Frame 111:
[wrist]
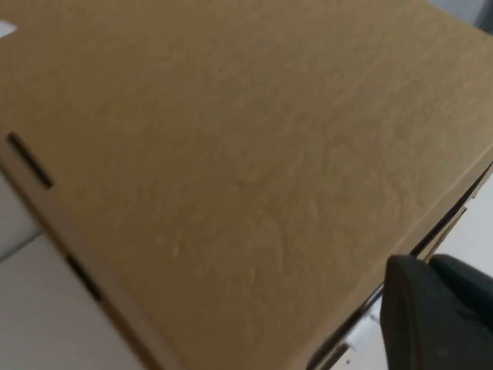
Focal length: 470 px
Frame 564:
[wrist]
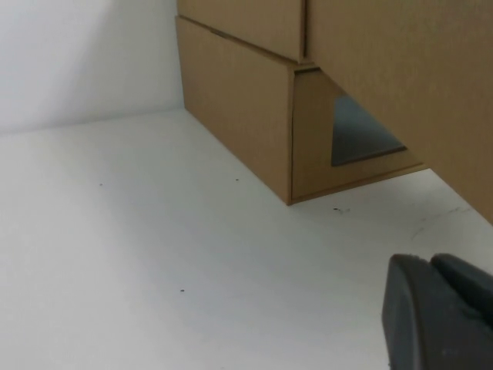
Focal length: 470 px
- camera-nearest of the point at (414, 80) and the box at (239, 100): the point at (414, 80)
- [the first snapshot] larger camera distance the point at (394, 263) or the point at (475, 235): the point at (475, 235)
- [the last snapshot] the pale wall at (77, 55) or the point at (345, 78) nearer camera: the point at (345, 78)
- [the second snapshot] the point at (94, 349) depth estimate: 31.8 centimetres
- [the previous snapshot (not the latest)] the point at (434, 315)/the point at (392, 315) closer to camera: the point at (434, 315)
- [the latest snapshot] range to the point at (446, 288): 9.6 centimetres
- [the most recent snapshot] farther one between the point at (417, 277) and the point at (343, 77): the point at (343, 77)
